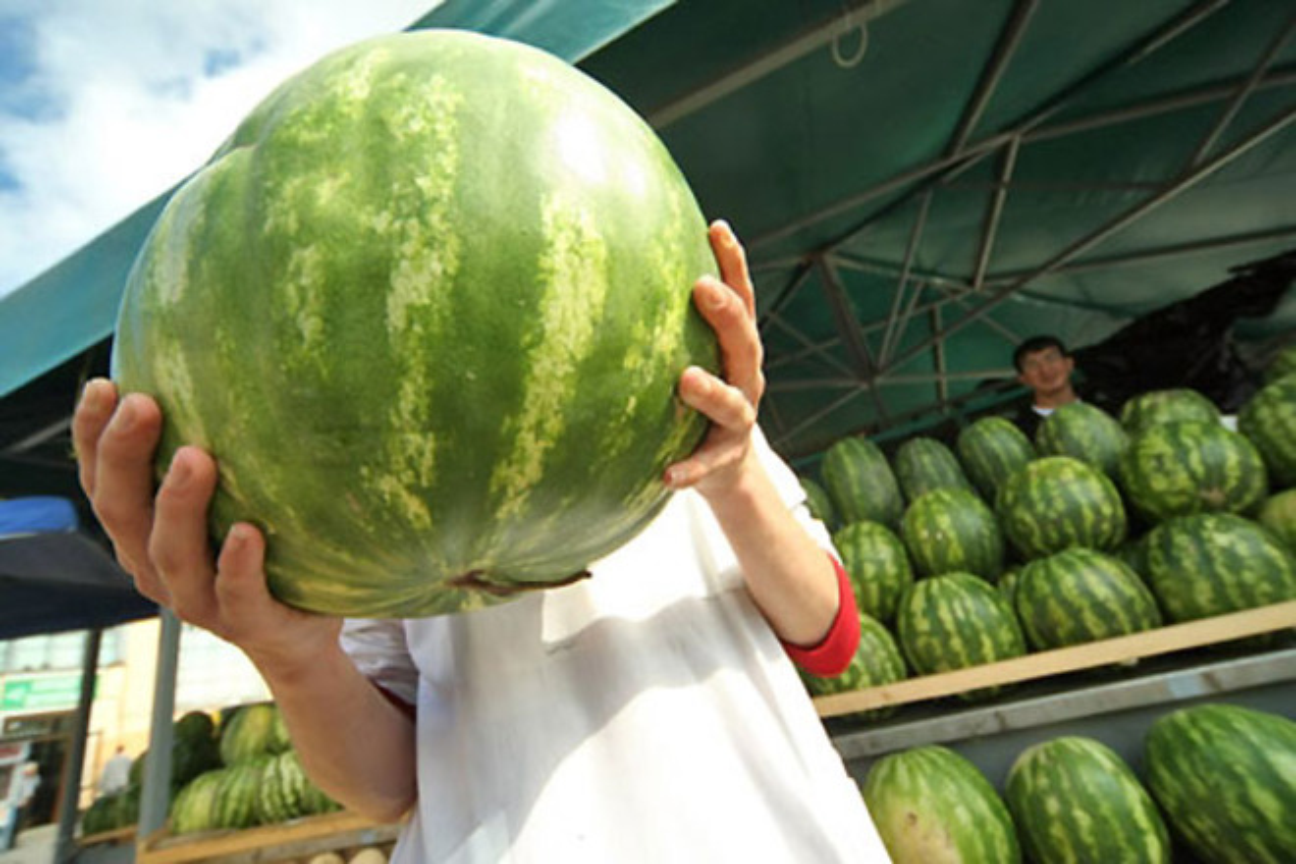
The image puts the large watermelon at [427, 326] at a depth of 18.3 inches.
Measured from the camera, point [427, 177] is 18.8 inches away.
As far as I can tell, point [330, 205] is 18.7 inches from the camera.
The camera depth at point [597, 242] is 19.6 inches.
